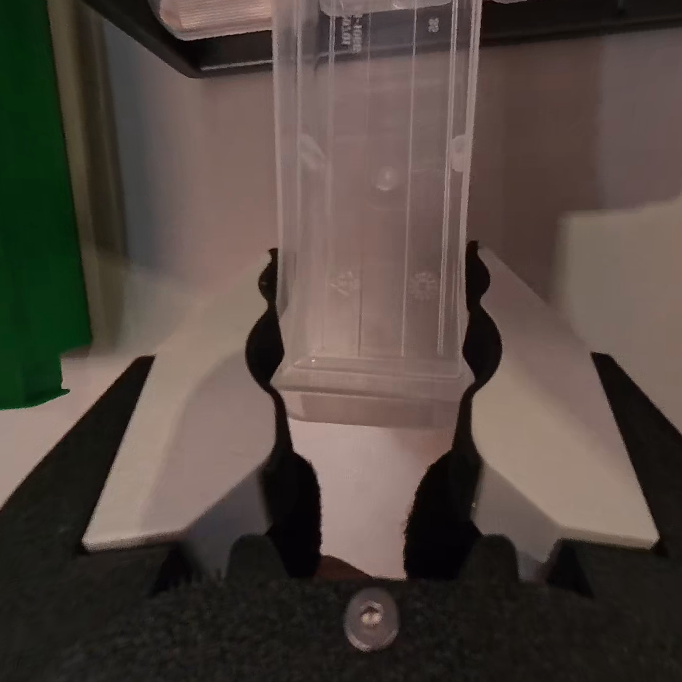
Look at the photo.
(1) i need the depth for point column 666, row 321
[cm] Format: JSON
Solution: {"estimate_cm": 20.0}
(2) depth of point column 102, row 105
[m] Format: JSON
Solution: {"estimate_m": 0.234}
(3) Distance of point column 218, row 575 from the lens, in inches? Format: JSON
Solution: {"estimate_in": 2.9}
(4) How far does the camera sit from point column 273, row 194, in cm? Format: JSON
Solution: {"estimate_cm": 22.6}
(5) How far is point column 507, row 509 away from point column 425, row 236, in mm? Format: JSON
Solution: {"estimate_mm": 87}
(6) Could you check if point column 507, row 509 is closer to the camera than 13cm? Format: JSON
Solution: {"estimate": true}
